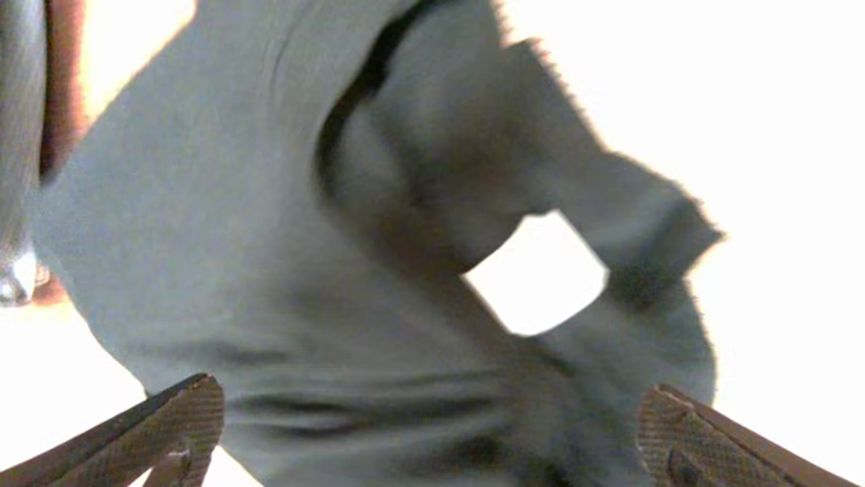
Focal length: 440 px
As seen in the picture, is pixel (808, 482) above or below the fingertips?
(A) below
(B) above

(A)

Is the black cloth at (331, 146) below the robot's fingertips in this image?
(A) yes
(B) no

(B)

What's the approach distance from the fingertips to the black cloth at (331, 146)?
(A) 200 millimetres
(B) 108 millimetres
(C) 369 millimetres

(B)

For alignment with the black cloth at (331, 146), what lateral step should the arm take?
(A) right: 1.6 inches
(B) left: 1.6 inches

(B)

